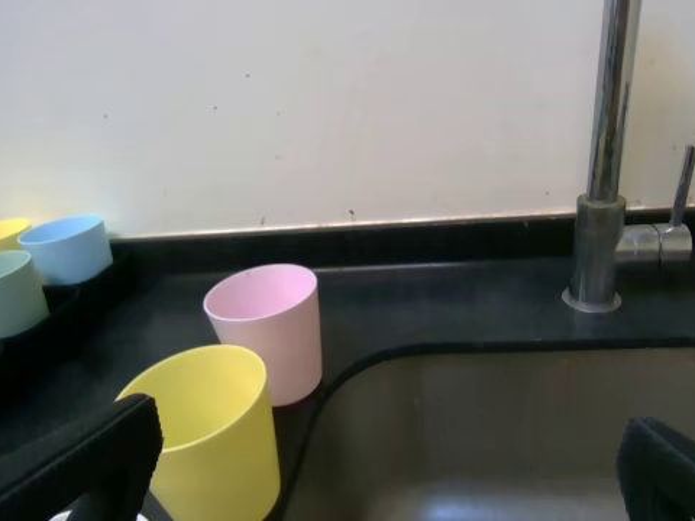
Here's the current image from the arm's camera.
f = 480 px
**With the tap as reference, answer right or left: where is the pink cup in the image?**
Left

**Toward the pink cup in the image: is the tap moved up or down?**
Down

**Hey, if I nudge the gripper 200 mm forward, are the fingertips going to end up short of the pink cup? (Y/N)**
N

